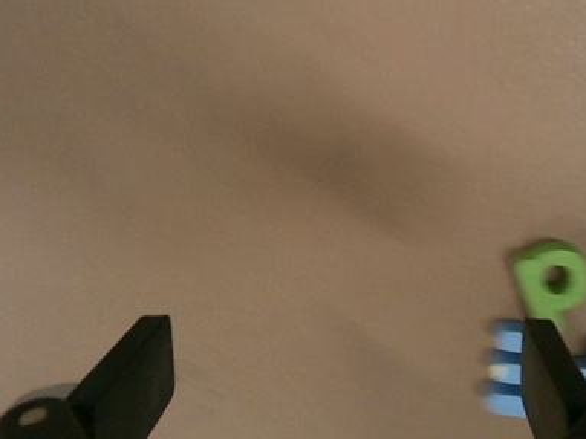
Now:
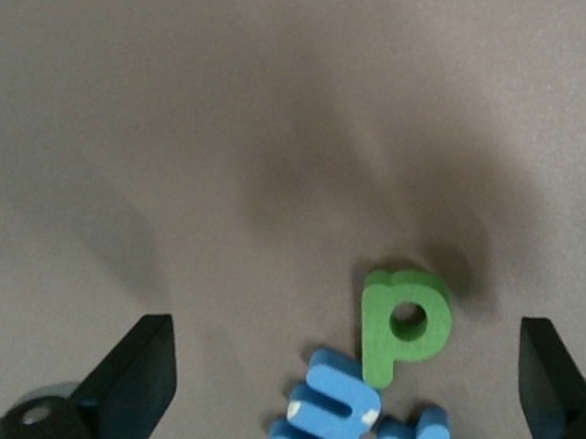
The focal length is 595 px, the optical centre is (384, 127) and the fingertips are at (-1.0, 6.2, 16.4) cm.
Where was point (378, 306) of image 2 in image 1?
[529, 275]
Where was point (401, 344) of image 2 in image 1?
[557, 298]
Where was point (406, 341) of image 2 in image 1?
[560, 295]
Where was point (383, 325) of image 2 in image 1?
[537, 288]
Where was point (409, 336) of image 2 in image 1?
[561, 291]
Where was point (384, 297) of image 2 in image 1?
[531, 268]
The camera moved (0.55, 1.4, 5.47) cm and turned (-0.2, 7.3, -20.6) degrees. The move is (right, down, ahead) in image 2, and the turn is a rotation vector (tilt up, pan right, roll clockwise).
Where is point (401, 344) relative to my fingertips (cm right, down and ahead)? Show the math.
In image 1: (557, 298)
Lens distortion: small
With the camera's turn undone = (557, 298) rotated by (0.2, -7.3, 20.6) degrees = (410, 328)
Shift in y = 328 - 344 = -16 px
Pixels from centre = 328 - 127 = 201 px
Depth = (focal length × move down - pixels from centre × move ahead) / shift = (595 × 1.4 - 201 × 5.47) / (-16) = (833 - 1099.47) / (-16) = -266.47 / (-16) = 16.7 cm
Right of the camera = (x - centre x) × depth / focal length = (401 - 384) × 16.7 / 595 = 0.5 cm
Down from the camera = (y - centre y) × depth / focal length = (344 - 127) × 16.7 / 595 = 6.1 cm
Offset = (right, down, depth) - fingertips = (0.5, 6.1, 16.7) - (-1.0, 6.2, 16.4) = (1.5, -0.1, 0.3) cm
If I closed now, would that point be between the fingertips? yes
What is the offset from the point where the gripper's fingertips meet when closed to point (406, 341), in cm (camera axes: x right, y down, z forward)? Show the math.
In image 1: (560, 295)
Lens distortion: small
With the camera's turn undone = (560, 295) rotated by (0.2, -7.3, 20.6) degrees = (414, 326)
Shift in y = 326 - 341 = -15 px
Pixels from centre = 326 - 127 = 199 px
Depth = (focal length × move down - pixels from centre × move ahead) / shift = (595 × 1.4 - 199 × 5.47) / (-15) = (833 - 1088.53) / (-15) = -255.53 / (-15) = 17.0 cm
Right of the camera = (x - centre x) × depth / focal length = (406 - 384) × 17.0 / 595 = 0.6 cm
Down from the camera = (y - centre y) × depth / focal length = (341 - 127) × 17.0 / 595 = 6.1 cm
Offset = (right, down, depth) - fingertips = (0.6, 6.1, 17.0) - (-1.0, 6.2, 16.4) = (1.6, -0.1, 0.6) cm
If I closed now, would that point be between the fingertips? maybe
